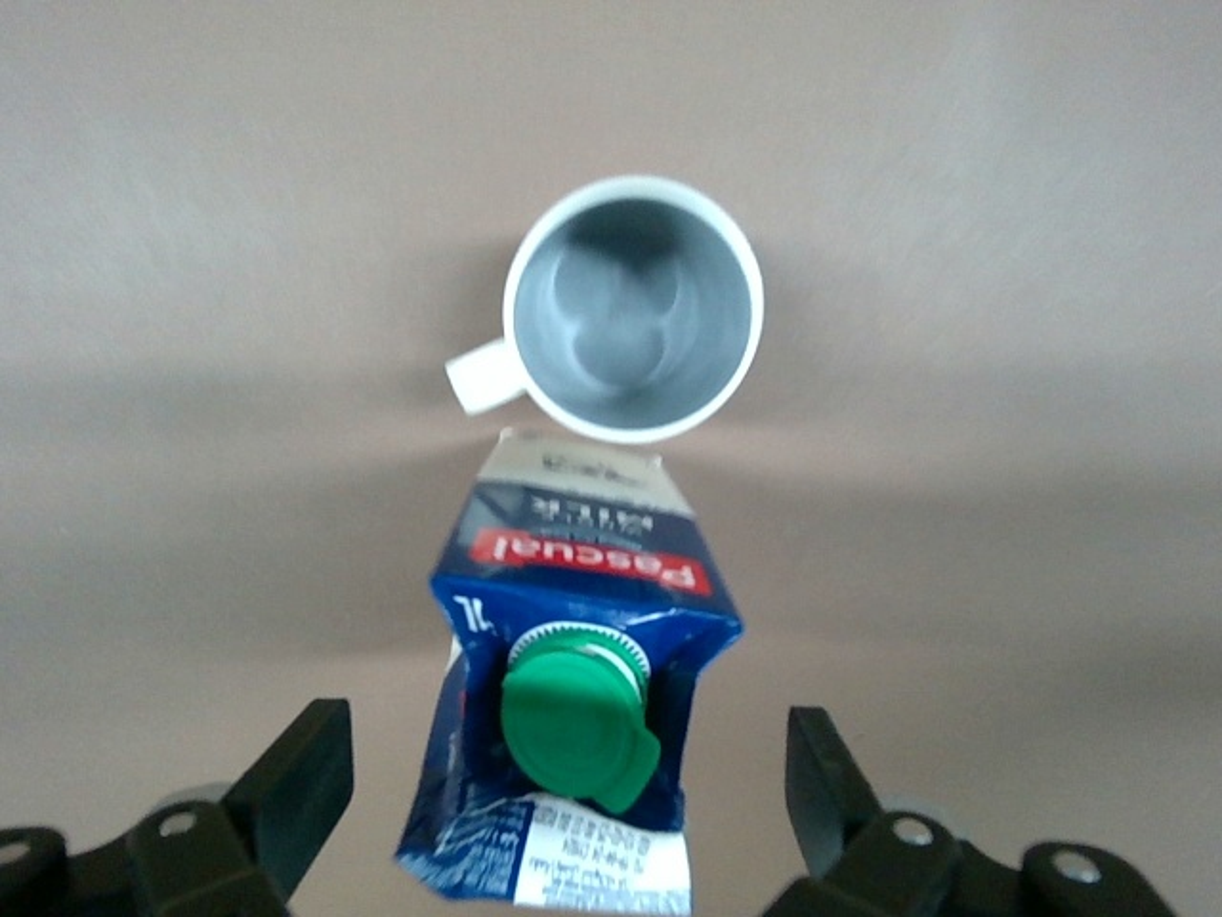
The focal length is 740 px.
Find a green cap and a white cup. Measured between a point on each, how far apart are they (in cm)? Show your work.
Green cap: pixel (575, 686), depth ≈ 15.4 cm
White cup: pixel (634, 287), depth ≈ 32.5 cm
Offset in the image plane ≈ 12.5 cm
Depth offset = 32.5 - 15.4 = 17.1 cm
Total distance = √(offset in the image plane² + depth offset²) = √(12.5² + 17.1²) = 21.2 cm
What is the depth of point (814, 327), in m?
0.335
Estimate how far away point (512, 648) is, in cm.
16.4
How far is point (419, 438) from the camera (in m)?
0.336
